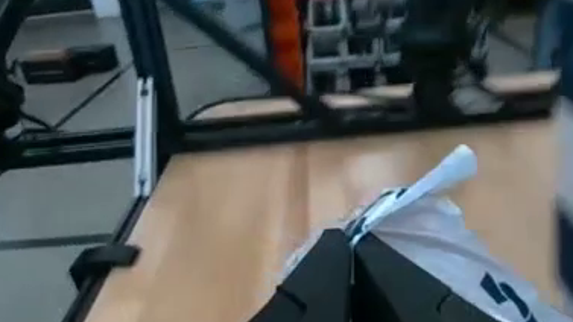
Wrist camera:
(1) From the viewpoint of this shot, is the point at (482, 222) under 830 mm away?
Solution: Yes
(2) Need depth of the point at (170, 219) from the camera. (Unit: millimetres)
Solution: 506 mm
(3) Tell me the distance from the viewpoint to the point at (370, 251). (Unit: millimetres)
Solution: 92 mm
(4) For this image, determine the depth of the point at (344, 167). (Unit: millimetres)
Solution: 557 mm
